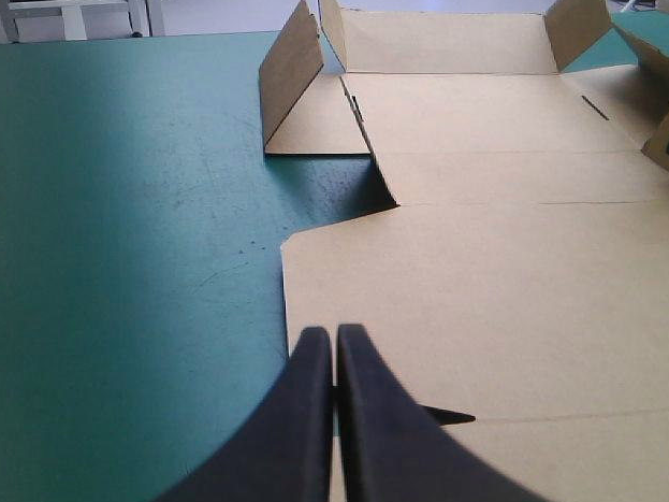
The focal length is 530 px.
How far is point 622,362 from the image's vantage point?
338 mm

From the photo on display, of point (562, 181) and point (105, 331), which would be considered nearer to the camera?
point (105, 331)

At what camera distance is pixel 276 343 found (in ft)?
1.092

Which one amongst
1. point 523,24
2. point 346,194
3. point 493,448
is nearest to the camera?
point 493,448

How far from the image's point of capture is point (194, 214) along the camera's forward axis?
42.3 cm

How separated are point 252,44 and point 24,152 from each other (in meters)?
0.339

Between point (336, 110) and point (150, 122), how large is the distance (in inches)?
7.62

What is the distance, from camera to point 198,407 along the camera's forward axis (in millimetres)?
297

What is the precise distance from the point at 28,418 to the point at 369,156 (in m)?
0.345

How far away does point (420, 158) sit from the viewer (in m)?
0.507

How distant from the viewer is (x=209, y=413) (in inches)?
11.62

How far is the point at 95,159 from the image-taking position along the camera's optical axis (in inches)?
18.63

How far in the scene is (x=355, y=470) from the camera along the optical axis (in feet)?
0.245

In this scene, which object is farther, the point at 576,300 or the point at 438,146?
the point at 438,146

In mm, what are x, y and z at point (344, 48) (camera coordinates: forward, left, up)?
(645, -12, 249)

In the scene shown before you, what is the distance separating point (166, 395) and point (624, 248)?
351mm

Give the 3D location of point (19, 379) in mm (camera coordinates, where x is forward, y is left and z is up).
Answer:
(303, 176, -72)

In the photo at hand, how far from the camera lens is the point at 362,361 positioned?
0.324 feet

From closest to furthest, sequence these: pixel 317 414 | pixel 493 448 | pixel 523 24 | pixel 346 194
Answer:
pixel 317 414, pixel 493 448, pixel 346 194, pixel 523 24

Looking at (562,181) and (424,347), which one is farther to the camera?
(562,181)

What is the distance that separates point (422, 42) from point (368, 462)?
67.2 centimetres

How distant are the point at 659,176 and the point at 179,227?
439 mm

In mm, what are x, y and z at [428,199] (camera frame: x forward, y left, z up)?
(456, -81, 45)
